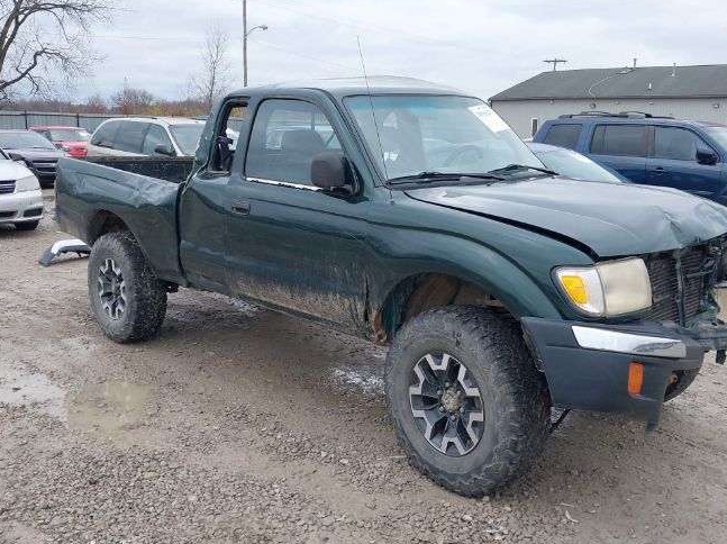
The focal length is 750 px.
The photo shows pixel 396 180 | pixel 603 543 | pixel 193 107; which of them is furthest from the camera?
pixel 193 107

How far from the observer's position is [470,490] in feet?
11.5

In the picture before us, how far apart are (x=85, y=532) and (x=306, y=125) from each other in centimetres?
247

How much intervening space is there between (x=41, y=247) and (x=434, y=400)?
8.24 metres

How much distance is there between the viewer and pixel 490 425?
3360mm

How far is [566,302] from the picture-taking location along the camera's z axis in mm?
3133

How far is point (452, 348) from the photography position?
11.5ft

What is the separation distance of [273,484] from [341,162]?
5.46 ft

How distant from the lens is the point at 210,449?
4.17 m

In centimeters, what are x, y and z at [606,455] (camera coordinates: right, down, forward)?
(131, 99, 403)

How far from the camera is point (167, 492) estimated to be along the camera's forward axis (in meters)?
3.69

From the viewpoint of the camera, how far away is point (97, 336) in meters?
6.25

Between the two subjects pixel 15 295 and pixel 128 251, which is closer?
pixel 128 251

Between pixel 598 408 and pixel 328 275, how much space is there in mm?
1667

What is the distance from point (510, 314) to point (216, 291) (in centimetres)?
228

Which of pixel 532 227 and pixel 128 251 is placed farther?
pixel 128 251

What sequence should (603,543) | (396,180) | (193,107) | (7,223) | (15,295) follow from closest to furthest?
(603,543)
(396,180)
(15,295)
(7,223)
(193,107)

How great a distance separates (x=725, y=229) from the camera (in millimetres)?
3770

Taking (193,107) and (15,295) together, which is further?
(193,107)

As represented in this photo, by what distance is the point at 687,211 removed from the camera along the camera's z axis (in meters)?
3.67

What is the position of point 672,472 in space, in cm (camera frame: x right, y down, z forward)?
(160, 104, 383)

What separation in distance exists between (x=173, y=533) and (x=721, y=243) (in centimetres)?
302

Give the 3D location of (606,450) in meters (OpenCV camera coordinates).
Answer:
(1.34, 0.98, 4.10)
